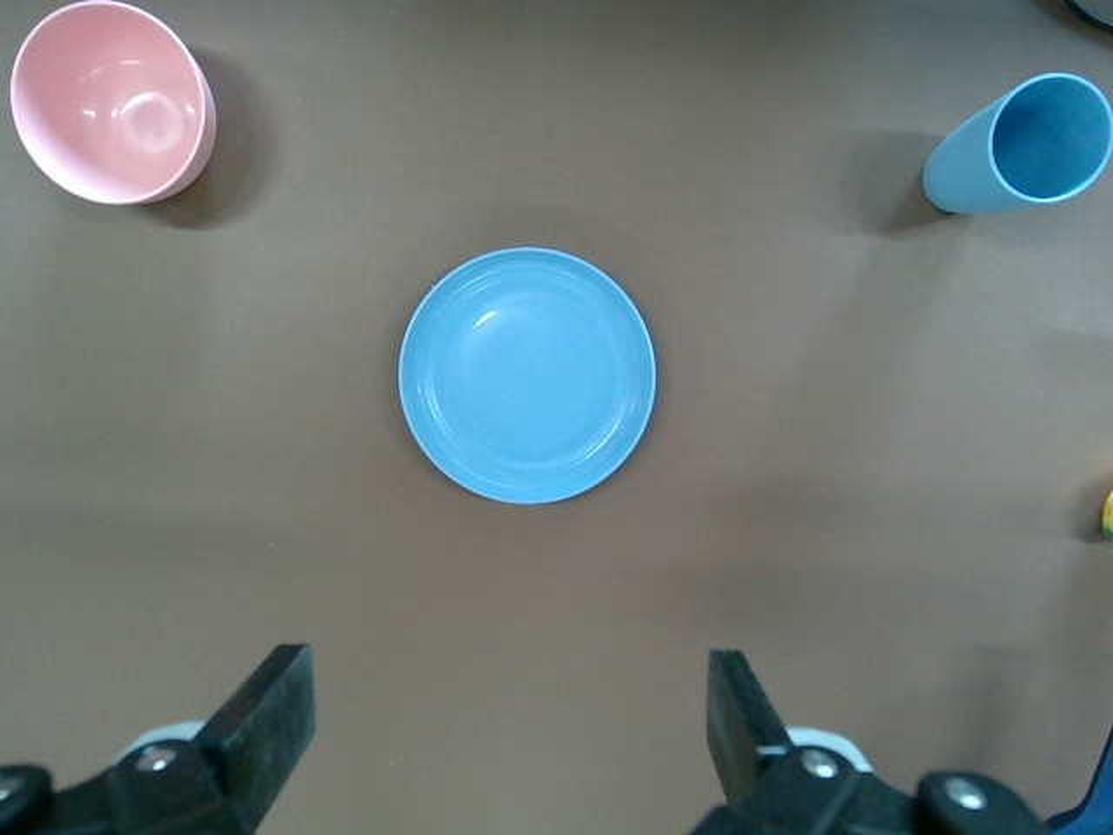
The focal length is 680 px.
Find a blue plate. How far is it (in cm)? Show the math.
Position in the image: (527, 373)
Endpoints: (399, 376), (654, 376)
Apparent span = 654 - 399 = 255 px
True span ≈ 20.2 cm
Depth = focal length * true span / apparent span = 680 * 20.2 / 255 = 53.9 cm
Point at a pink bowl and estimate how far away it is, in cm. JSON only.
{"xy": [113, 112], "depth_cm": 51.3}
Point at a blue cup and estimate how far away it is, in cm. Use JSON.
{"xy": [1037, 146], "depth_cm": 48.3}
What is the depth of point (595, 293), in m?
0.531
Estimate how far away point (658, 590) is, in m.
0.570
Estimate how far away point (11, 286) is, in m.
0.540
